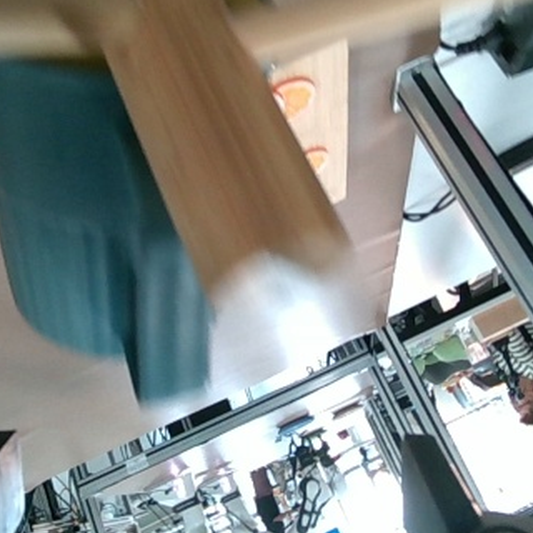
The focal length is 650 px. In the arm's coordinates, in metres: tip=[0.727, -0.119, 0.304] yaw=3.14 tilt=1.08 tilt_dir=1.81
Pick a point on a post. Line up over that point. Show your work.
Post: pixel (172, 70)
Where the gripper would land: (179, 392)
Gap right in the image ≈ 0.022 m
Gap up in the image ≈ 0.092 m
Image right, in the arm's axes = (cos(yaw), sin(yaw)) = (cos(3.14), sin(3.14)) = (-1.000, 0.002)
Image up, in the arm's axes = (-sin(yaw), cos(yaw)) = (-0.002, -1.000)
Move = gap right × image right + gap up × image up = 0.022 × (-1.000, 0.002) + 0.092 × (-0.002, -1.000) = (-0.022, -0.092) m
New position = tip + move = (0.727, -0.119) + (-0.022, -0.092) = (0.705, -0.211) m
Distance to move = √((-0.022)² + (-0.092)²) = 0.095 m
Lined up already (within 0.02 m)? 0.095 ≥ 0.02, so no
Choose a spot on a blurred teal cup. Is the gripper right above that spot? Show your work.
Blurred teal cup: pixel (72, 212)
Where the gripper would land: (179, 392)
Gap right in the image ≈ -0.004 m
Gap up in the image ≈ 0.054 m
Image right, in the arm's axes = (cos(yaw), sin(yaw)) = (cos(3.14), sin(3.14)) = (-1.000, 0.002)
Image up, in the arm's axes = (-sin(yaw), cos(yaw)) = (-0.002, -1.000)
Move = gap right × image right + gap up × image up = -0.004 × (-1.000, 0.002) + 0.054 × (-0.002, -1.000) = (0.004, -0.054) m
New position = tip + move = (0.727, -0.119) + (0.004, -0.054) = (0.731, -0.173) m
Distance to move = √(0.004² + (-0.054)²) = 0.054 m
Lined up (within 0.02 m)? 0.054 ≥ 0.02, so no
